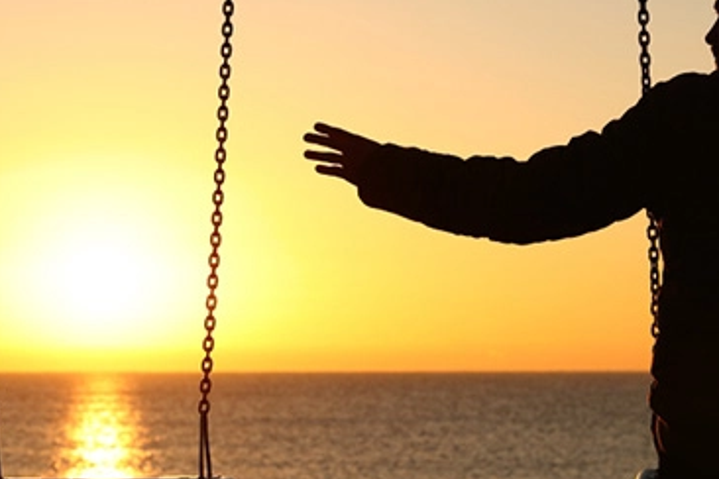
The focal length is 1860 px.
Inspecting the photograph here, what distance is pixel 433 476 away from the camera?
207 ft

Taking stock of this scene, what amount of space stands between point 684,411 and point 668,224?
463 mm

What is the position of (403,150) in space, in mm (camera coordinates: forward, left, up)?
(4596, -110, 221)

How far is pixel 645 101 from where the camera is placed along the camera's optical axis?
4529 millimetres

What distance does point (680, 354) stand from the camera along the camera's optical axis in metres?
4.46

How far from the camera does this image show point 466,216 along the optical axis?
176 inches

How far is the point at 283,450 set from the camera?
253 feet

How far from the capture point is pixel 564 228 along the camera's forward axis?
446 cm

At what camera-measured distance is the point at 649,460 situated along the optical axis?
7075 cm

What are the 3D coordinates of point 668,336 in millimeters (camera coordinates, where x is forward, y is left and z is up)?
(4505, -757, -237)

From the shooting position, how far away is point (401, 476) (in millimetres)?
63344

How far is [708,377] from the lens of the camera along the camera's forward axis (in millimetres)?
4411

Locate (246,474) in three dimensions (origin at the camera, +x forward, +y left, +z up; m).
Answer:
(64.86, 3.95, -8.21)
